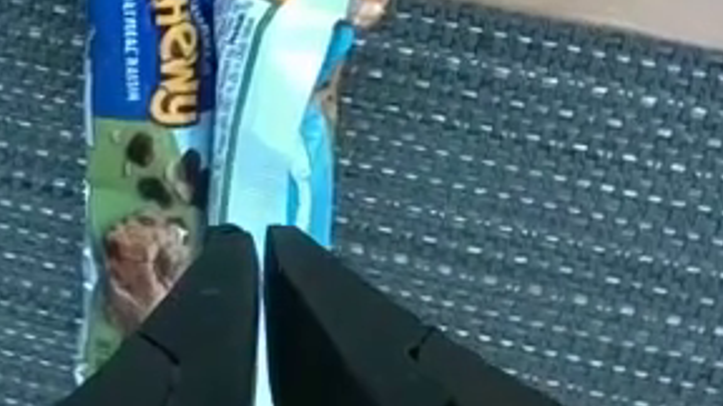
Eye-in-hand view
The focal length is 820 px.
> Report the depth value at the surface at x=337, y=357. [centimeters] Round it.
Approximately 7 cm
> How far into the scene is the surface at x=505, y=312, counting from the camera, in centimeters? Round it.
Approximately 21 cm
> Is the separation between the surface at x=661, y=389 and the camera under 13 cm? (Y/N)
N
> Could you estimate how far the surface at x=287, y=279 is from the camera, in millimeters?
Approximately 90 mm
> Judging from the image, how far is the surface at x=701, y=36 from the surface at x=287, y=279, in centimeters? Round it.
Approximately 13 cm
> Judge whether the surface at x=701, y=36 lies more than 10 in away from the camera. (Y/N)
N
